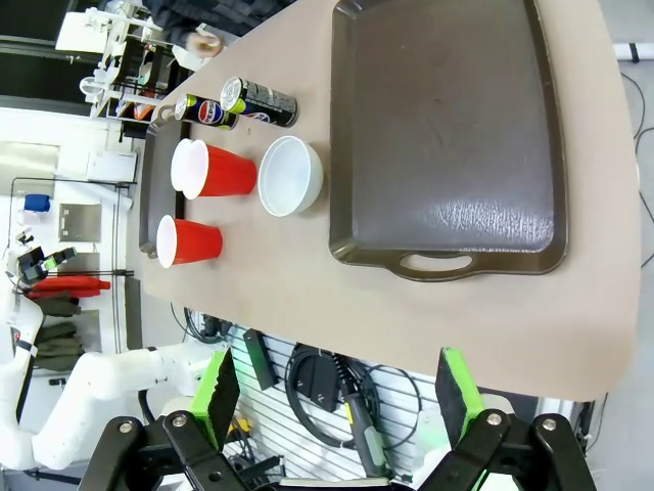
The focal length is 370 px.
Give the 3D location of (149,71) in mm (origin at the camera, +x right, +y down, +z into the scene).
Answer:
(-1444, -1443, 2451)

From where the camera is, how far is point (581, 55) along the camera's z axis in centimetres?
27.1

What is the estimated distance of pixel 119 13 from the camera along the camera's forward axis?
2.018 metres

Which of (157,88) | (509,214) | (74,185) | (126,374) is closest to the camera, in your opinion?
(509,214)

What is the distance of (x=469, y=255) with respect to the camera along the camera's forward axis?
366mm

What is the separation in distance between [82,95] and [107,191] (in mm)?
1140

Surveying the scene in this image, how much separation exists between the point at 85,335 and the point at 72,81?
280.9cm

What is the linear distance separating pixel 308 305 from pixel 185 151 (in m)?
0.419

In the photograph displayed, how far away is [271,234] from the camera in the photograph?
0.596 m

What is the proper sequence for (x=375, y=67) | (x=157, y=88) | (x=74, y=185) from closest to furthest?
(x=375, y=67), (x=157, y=88), (x=74, y=185)

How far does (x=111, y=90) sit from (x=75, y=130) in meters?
1.313

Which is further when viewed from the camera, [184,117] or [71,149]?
[71,149]

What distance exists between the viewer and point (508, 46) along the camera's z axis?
32.3 centimetres

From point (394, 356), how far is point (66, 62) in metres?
4.437

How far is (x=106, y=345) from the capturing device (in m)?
3.642

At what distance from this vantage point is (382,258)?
42.7cm

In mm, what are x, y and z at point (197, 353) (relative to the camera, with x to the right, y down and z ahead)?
(-375, 279, 966)

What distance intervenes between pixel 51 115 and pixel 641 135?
4.577m

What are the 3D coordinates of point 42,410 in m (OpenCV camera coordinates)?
(-3.227, 1.751, 2.958)

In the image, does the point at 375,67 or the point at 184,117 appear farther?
the point at 184,117

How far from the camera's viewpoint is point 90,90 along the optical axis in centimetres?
227.4

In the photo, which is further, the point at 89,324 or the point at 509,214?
the point at 89,324

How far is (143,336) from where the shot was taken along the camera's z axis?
12.178 ft
